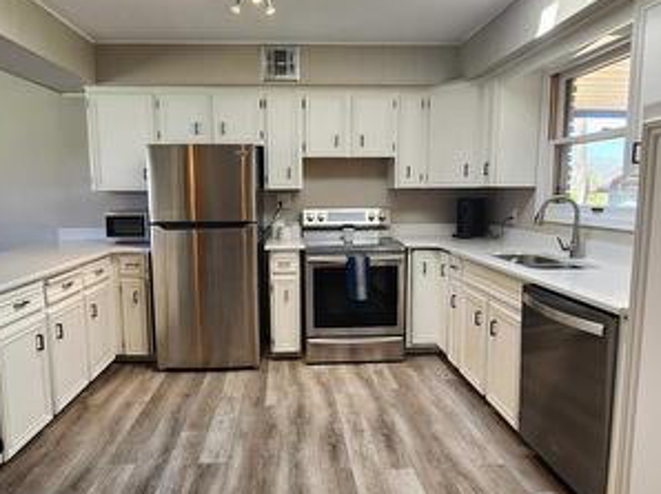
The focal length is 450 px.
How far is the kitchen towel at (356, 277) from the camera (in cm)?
331.6
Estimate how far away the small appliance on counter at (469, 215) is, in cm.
384.1
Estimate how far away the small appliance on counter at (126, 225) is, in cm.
366.6
